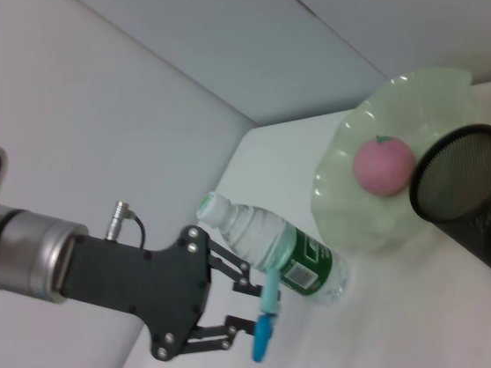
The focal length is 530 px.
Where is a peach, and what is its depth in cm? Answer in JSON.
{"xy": [382, 165], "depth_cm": 55.8}
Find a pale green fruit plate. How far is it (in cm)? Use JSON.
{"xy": [414, 104], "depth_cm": 60.0}
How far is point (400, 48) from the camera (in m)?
0.606
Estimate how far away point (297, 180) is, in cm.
77.8
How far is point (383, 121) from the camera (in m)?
0.630
